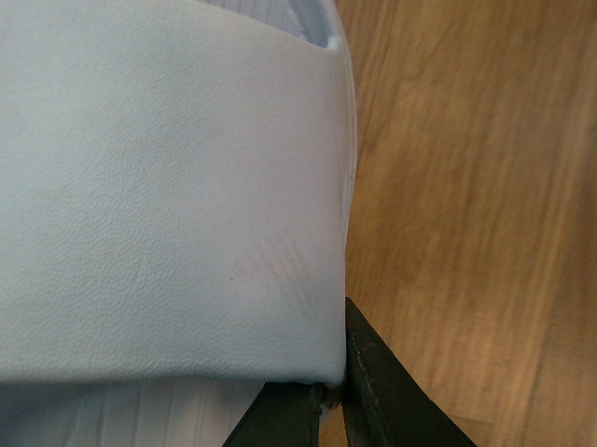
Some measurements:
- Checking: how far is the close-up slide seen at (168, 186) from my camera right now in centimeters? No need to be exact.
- roughly 6 cm
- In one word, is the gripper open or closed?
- Closed
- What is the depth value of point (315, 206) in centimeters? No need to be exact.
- roughly 7 cm
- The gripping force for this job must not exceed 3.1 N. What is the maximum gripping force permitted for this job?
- 3.1 N
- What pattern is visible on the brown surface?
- Streaked wood grain
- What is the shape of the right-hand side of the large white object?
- It is a smooth, gently curved edge.
